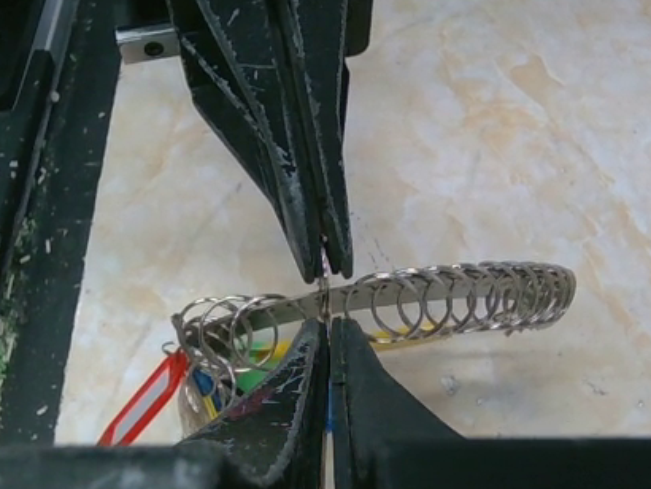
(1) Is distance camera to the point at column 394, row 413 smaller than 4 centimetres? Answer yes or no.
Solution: No.
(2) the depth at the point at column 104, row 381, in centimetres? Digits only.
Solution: 26.4
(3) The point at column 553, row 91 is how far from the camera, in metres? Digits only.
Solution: 0.363
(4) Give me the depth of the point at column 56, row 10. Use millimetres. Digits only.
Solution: 382
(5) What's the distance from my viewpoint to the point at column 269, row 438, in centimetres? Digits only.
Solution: 7.8
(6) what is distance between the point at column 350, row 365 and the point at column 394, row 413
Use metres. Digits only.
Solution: 0.022
